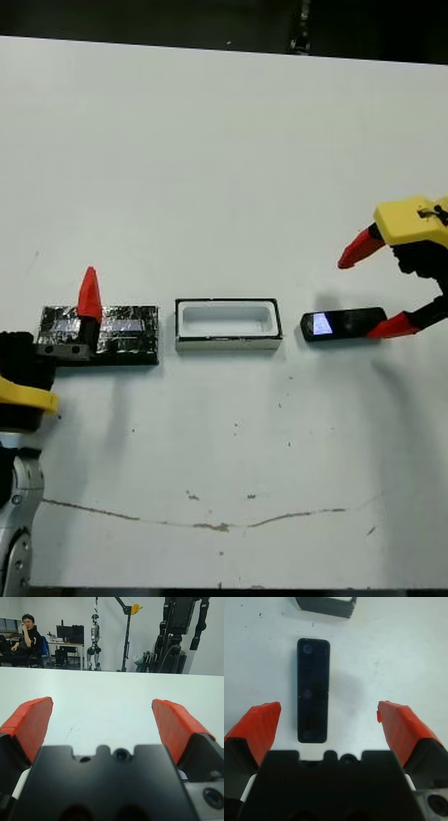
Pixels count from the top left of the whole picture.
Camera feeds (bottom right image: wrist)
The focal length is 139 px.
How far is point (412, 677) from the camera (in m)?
0.133
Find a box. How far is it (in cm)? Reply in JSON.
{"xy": [325, 605], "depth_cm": 11.1}
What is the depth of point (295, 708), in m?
0.135
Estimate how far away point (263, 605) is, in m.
0.120
